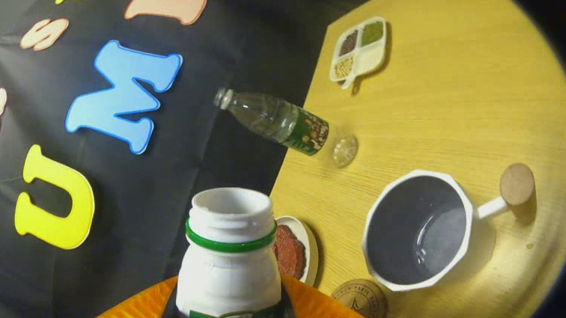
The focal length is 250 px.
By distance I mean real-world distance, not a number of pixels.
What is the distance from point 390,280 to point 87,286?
82.6 centimetres

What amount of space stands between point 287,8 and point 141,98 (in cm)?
65.0

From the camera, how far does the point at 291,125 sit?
34.2 cm

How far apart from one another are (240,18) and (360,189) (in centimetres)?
74.0

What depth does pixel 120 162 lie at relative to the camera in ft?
1.848

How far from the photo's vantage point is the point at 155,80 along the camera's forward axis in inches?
24.03

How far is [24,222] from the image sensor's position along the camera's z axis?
416mm

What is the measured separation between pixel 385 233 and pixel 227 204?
0.126 metres

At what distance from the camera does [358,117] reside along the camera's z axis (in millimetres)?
441

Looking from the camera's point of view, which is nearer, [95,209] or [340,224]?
[340,224]

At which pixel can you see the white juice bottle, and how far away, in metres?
[228,291], 0.089 metres

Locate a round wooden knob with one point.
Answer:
(518,185)

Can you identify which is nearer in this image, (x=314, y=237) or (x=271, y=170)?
(x=314, y=237)

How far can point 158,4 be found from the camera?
2.023 ft

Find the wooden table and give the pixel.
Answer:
(464, 96)

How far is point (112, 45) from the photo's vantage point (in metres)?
0.568

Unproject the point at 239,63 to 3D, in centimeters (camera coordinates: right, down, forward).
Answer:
(-11.7, -33.6, 69.3)

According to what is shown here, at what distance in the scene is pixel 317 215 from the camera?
40.9 centimetres

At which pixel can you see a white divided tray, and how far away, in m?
(361,49), 0.506 m

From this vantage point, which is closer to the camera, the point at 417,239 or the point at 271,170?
the point at 417,239

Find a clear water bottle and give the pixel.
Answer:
[281, 123]

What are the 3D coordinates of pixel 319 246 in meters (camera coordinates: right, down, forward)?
(0.062, 0.154, 0.360)
